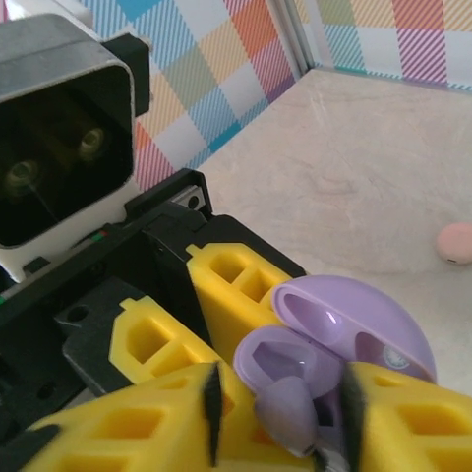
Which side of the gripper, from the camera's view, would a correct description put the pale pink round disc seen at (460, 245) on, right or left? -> Right
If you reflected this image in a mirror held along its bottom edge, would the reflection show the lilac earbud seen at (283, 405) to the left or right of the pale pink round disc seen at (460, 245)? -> Left
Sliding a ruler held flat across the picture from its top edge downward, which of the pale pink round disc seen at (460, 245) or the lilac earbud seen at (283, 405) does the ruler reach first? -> The pale pink round disc
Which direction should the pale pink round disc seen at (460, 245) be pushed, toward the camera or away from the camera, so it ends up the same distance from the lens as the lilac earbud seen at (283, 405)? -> Toward the camera
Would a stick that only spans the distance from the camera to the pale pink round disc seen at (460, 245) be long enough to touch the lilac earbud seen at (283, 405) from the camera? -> Yes
